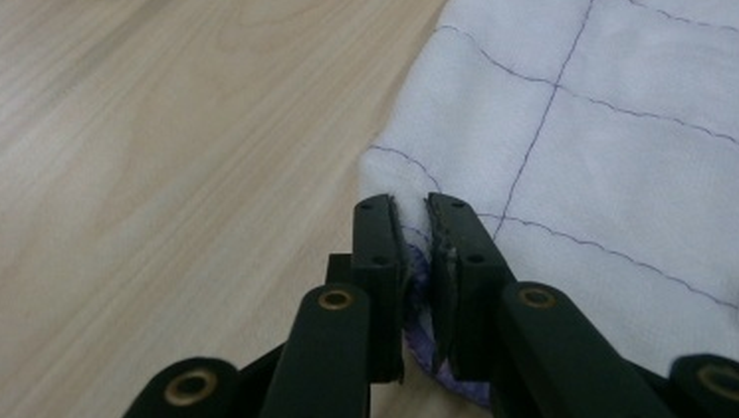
Now find how far the point at [424, 157] is from the point at [209, 175].
A) 12.1 inches
B) 2.5 inches
C) 5.5 inches
-> B)
Which one's further back, the point at [529, 308] or the cloth at [609, 131]?
A) the point at [529, 308]
B) the cloth at [609, 131]
-> B)
How far does the point at [424, 157] lie from the point of view of this shot?
A) 4.2 inches
B) 2.6 inches
-> A)
Estimate depth: the point at [179, 149].
A) 5.2 inches
B) 7.4 inches
-> A)
Depth reading at the point at [209, 175]?
A) 3.3 inches
B) 5.0 inches
-> B)
Depth-wise, the point at [153, 315] or the point at [539, 325]: which comes first?
A) the point at [153, 315]
B) the point at [539, 325]
-> B)
Let me know the depth of the point at [70, 195].
A) 5.0 inches
B) 8.4 inches
-> A)
Compute the norm of the vector from the cloth at [609, 131] to the point at [179, 149].
A) 4.9 inches
B) 1.4 inches
C) 2.2 inches
D) 3.2 inches
-> A)
